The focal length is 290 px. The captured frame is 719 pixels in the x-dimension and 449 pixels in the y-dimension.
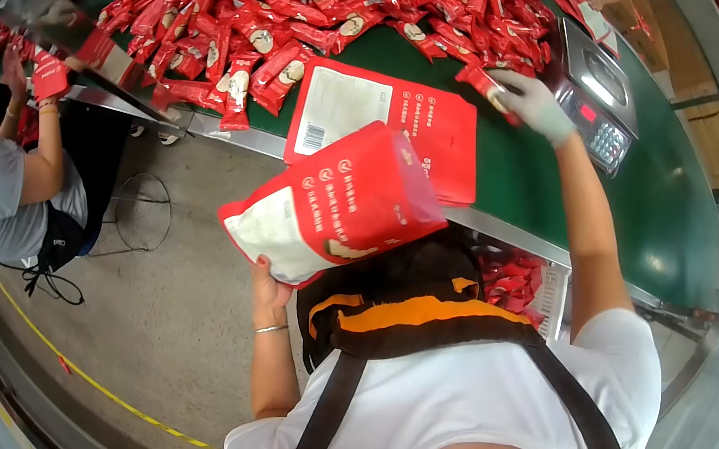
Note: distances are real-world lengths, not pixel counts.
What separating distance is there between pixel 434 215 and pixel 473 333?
14.3 cm

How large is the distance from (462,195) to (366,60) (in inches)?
14.88

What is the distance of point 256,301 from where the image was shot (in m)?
0.42

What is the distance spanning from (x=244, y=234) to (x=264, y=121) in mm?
212

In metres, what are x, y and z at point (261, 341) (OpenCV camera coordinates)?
(-0.161, 0.190, 0.420)

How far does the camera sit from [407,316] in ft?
0.94

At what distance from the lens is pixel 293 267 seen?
0.39 meters

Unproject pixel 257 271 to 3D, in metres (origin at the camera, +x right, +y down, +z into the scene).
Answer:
(-0.152, 0.070, 0.403)

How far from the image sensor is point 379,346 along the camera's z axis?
0.25 metres

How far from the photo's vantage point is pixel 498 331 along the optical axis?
0.23m

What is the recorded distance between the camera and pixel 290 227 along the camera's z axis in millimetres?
327

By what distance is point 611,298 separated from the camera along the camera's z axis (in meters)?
0.25

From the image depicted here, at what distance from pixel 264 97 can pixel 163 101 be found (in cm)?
21.6

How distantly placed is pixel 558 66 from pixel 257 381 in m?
0.88

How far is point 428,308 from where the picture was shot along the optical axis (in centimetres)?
29.2

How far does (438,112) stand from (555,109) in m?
0.22

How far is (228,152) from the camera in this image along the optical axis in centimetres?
100.5

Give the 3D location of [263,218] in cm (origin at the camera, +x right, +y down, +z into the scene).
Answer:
(-12.1, -0.7, 34.9)
